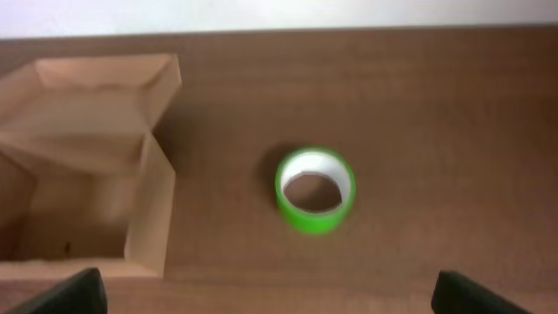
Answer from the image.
Report fingertip-to-green-rimmed tape roll at (315,160) range. (in centimeters) Number only. 32.8
